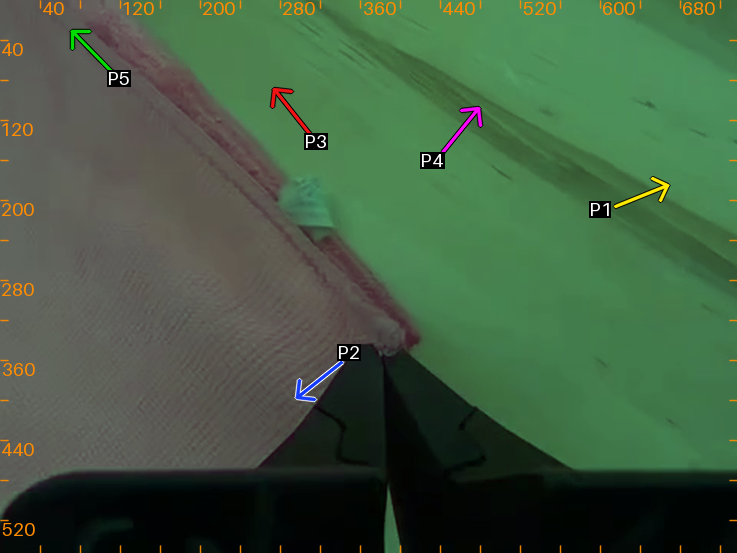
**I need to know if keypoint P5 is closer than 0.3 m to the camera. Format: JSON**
{"estimate": true}

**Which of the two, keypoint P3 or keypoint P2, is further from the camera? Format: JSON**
{"estimate": "keypoint P3"}

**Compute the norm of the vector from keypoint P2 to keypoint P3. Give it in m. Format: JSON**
{"estimate_m": 0.098}

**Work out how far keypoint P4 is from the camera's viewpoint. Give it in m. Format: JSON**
{"estimate_m": 0.151}

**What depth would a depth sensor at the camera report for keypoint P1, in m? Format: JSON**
{"estimate_m": 0.140}

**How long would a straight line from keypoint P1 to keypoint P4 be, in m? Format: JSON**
{"estimate_m": 0.056}

